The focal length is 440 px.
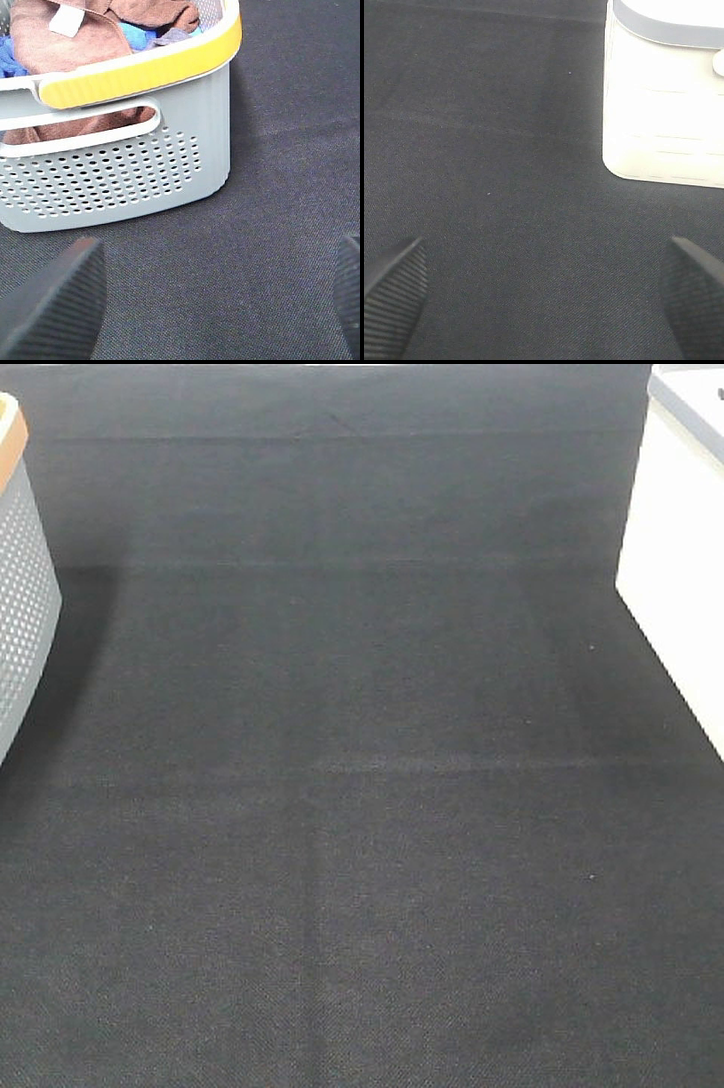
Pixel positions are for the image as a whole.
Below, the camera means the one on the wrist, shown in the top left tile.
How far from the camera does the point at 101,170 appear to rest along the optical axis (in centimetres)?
36.7

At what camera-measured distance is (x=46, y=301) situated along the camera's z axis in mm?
89

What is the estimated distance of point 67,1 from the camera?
0.527m

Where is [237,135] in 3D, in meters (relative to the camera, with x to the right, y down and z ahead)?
(0.065, -0.050, 0.487)

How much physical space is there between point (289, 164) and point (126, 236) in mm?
182

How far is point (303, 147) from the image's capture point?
46.3 centimetres

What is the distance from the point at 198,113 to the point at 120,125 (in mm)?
78

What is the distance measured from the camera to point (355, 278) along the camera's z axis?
104 millimetres

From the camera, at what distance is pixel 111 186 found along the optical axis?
386 millimetres

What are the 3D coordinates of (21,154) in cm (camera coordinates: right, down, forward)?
(-11.6, -2.0, 33.7)

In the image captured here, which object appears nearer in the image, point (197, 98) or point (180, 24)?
point (197, 98)

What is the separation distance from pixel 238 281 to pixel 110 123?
176 millimetres

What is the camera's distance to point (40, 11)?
505mm

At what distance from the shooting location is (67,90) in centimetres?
28.4

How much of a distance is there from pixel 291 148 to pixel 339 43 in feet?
0.649

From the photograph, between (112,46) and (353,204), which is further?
(112,46)

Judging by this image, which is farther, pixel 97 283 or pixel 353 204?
pixel 353 204
